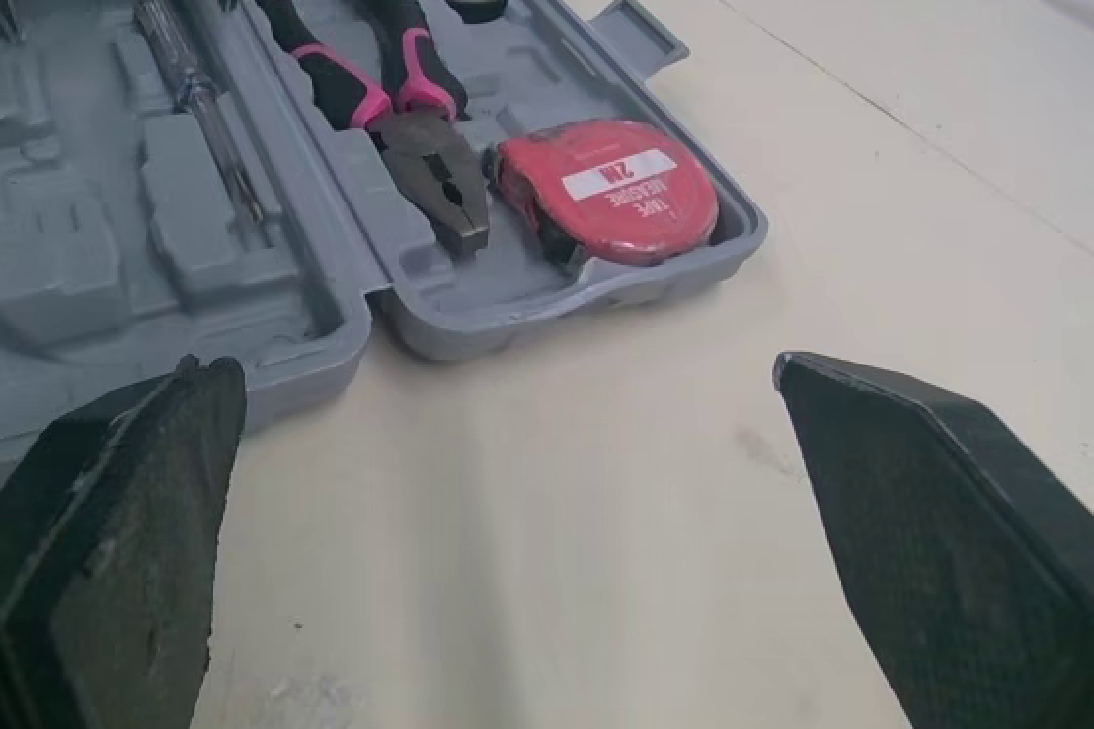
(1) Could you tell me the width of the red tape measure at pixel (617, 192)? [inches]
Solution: 2.6 inches.
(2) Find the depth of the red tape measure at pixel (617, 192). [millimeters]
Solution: 235 millimeters.
